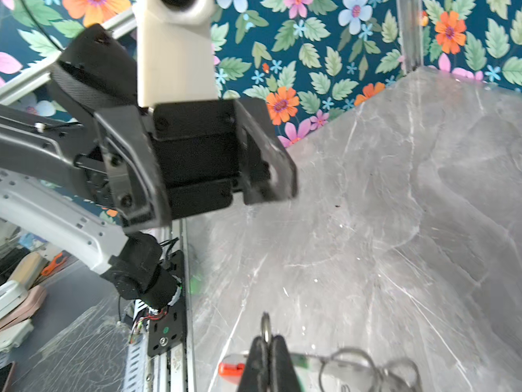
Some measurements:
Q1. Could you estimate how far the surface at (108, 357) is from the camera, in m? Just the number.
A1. 0.49

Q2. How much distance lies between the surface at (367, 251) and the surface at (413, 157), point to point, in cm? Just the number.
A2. 21

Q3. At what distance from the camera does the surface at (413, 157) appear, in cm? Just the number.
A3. 50

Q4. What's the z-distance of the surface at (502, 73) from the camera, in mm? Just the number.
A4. 528

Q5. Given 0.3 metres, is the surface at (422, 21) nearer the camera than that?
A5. no

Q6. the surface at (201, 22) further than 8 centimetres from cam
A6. yes

